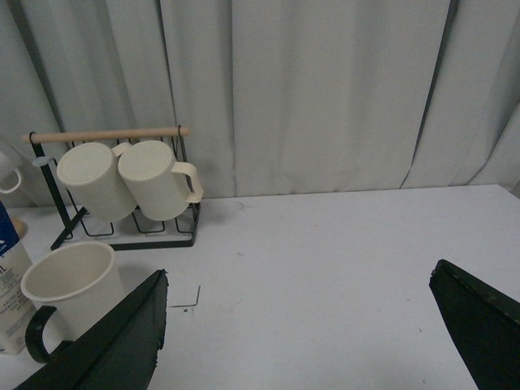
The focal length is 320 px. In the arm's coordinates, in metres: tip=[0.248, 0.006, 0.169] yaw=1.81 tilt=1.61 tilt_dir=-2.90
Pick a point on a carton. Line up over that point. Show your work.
Carton: pixel (13, 285)
Going straight down, the gripper lands: below the image
Gap right in the image ~ -0.278 m
Gap up in the image ~ 0.180 m
Image right, in the arm's axes = (cos(yaw), sin(yaw)) = (cos(1.81), sin(1.81)) = (-0.237, 0.972)
Image up, in the arm's axes = (-sin(yaw), cos(yaw)) = (-0.972, -0.237)
Move = gap right * image right + gap up * image up = -0.278 * (-0.237, 0.972) + 0.180 * (-0.972, -0.237) = (-0.109, -0.313) m
Goal = tip + move = (0.248, 0.006) + (-0.109, -0.313) = (0.139, -0.307) m
Length of the move = sqrt((-0.109)**2 + (-0.313)**2) = 0.331 m
Lined up to begin with (within 0.02 m)? 0.331 >= 0.02, so no
